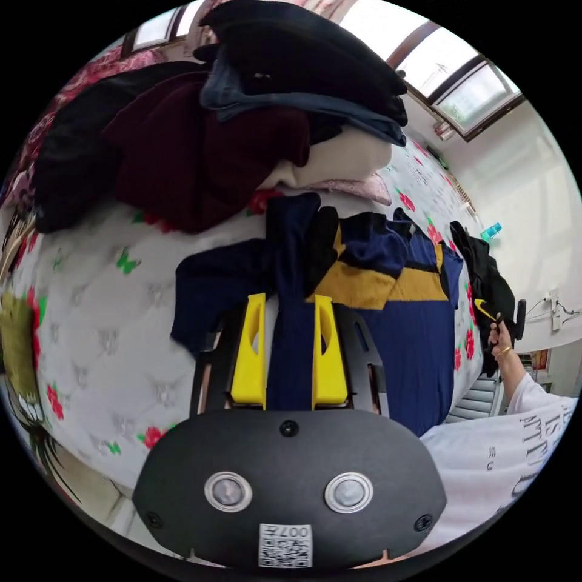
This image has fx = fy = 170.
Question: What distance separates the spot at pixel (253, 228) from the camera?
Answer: 330 millimetres

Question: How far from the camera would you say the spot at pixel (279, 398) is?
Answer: 261 millimetres

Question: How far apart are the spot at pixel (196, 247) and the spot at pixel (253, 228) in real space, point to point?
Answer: 119 millimetres

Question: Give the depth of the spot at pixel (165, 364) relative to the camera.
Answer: 233 millimetres

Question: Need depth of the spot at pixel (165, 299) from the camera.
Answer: 254 millimetres

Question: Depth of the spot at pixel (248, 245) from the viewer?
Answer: 308 millimetres

